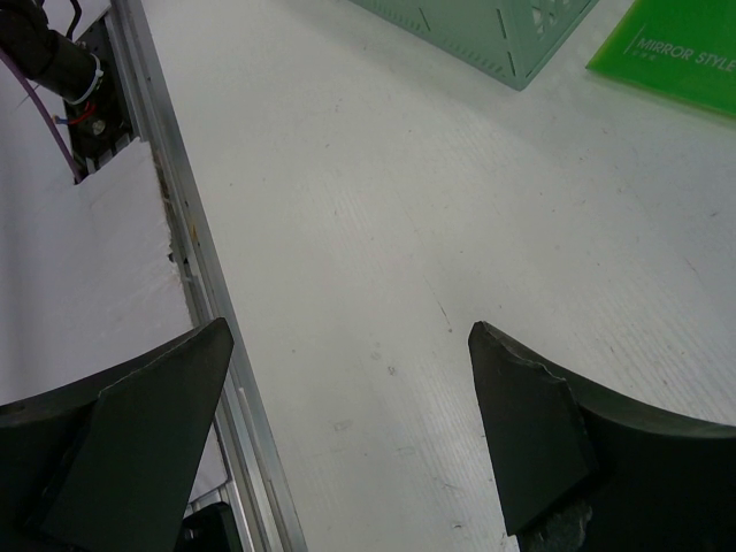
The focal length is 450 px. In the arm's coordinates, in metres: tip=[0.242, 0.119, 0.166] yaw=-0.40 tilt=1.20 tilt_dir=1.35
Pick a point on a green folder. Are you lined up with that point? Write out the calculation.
Green folder: pixel (673, 46)
Where the gripper would land if lowered vertically: (458, 369)
Offset right in the image ≈ 0.141 m
Offset up in the image ≈ 0.183 m
Image right, in the arm's axes = (cos(yaw), sin(yaw)) = (cos(-0.40), sin(-0.40)) = (0.921, -0.389)
Image up, in the arm's axes = (-sin(yaw), cos(yaw)) = (0.389, 0.921)
Move = offset right × image right + offset up × image up = 0.141 × (0.921, -0.389) + 0.183 × (0.389, 0.921) = (0.201, 0.114) m
Target = tip + move = (0.242, 0.119) + (0.201, 0.114) = (0.443, 0.233) m
Length of the move = √(0.201² + 0.114²) = 0.231 m
Lined up (within 0.02 m)? 0.231 ≥ 0.02, so no
